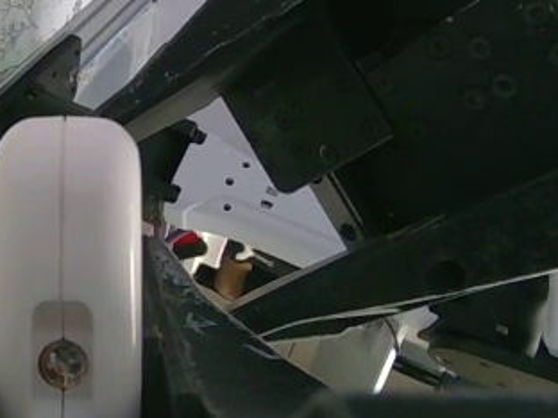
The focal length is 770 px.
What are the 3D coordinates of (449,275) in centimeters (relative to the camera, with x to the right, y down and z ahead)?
(3.7, 1.5, 18.7)

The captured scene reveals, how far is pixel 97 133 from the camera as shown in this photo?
8.3cm

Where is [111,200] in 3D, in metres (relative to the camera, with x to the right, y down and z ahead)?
(-0.018, -0.001, 0.081)

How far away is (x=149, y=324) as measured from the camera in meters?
0.101

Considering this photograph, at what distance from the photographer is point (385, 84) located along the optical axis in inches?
7.78

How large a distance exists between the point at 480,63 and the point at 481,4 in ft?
0.044

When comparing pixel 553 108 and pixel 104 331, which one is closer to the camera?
pixel 104 331

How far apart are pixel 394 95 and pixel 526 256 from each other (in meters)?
0.047

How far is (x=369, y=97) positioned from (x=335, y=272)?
0.046m

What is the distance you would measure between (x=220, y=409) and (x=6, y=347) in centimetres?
2.4

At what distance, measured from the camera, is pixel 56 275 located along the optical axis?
0.079 m

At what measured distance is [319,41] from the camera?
0.656 feet

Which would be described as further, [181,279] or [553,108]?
[553,108]

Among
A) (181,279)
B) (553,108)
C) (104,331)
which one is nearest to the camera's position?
(104,331)

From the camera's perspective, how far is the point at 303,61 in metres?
0.205

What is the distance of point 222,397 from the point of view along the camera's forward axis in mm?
79

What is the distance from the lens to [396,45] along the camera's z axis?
7.75 inches

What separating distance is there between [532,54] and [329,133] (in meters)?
0.054

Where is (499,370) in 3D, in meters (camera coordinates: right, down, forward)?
(0.130, 0.098, 0.523)

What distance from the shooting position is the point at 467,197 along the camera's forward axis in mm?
199

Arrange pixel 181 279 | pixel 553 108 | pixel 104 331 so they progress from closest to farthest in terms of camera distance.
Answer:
pixel 104 331 < pixel 181 279 < pixel 553 108

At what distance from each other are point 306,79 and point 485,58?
45mm
